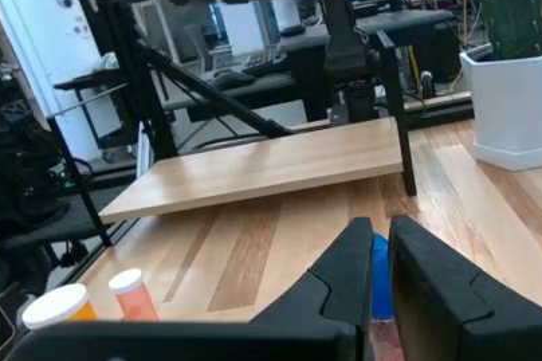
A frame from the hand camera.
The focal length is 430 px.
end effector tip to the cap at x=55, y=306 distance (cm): 35.3
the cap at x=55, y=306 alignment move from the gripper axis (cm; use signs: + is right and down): (-24.0, 17.7)
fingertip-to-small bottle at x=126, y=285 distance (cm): 33.6
